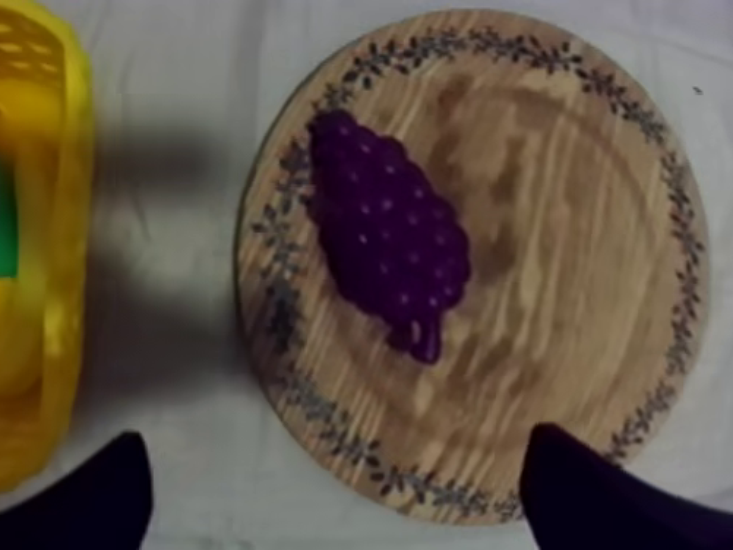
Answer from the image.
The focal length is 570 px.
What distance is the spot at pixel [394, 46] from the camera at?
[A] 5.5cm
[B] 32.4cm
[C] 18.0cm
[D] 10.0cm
B
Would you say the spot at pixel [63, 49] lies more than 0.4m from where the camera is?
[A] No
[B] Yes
A
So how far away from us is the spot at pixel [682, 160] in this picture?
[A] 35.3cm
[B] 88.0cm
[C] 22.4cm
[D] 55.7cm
A
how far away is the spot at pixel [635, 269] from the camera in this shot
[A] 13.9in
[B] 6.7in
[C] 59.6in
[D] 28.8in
A
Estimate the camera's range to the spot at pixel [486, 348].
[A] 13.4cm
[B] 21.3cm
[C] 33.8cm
C
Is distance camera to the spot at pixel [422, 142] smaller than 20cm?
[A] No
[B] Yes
A
